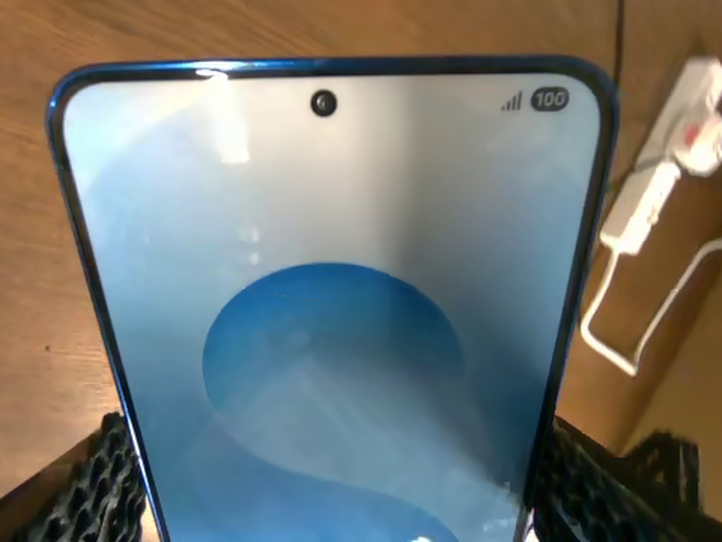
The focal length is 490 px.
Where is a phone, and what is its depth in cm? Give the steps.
Pixel: (333, 208)
Endpoints: (94, 299), (579, 299)
Size in pixels = 579 − 94 = 485 px
Physical size ≈ 7.7 cm
Depth = focal length × physical size / size in pixels = 490 × 7.7 / 485 = 7.8 cm
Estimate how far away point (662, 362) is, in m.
0.804
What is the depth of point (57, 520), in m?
0.065
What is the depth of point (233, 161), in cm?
6.9
